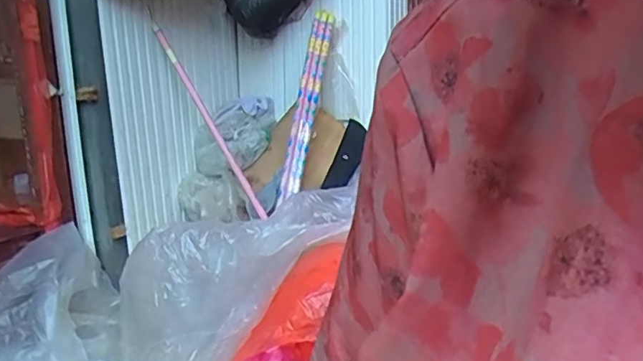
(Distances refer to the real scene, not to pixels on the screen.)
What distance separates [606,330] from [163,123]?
130.7 centimetres

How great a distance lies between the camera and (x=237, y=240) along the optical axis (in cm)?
101.4

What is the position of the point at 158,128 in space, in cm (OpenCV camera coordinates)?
(-38.6, -12.4, 133.8)

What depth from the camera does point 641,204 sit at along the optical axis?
13.8 cm

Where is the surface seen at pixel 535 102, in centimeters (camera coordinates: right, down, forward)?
(6.6, -2.4, 17.2)

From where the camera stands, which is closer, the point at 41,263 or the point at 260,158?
the point at 41,263

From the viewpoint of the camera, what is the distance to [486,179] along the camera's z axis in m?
0.168

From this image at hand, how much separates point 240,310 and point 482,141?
92.7 centimetres

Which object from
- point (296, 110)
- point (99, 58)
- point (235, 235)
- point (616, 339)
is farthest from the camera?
point (296, 110)

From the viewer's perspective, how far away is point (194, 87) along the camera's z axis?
1396mm

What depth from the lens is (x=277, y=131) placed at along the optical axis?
143.3 centimetres

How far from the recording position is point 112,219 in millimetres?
1268

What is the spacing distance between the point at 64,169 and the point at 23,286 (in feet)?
0.858

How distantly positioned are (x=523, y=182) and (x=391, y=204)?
6.2 centimetres

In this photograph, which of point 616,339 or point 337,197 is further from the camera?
point 337,197

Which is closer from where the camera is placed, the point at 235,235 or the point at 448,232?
the point at 448,232

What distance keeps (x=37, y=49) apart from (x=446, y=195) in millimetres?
1058

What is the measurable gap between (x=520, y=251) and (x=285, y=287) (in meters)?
0.814

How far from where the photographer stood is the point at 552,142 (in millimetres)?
170

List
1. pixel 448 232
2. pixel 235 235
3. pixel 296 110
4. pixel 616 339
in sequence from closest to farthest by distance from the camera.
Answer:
pixel 616 339, pixel 448 232, pixel 235 235, pixel 296 110

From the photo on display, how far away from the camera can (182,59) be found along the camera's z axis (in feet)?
4.424

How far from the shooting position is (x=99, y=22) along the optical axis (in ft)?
3.614

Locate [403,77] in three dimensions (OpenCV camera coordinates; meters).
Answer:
(0.031, -0.039, 0.211)
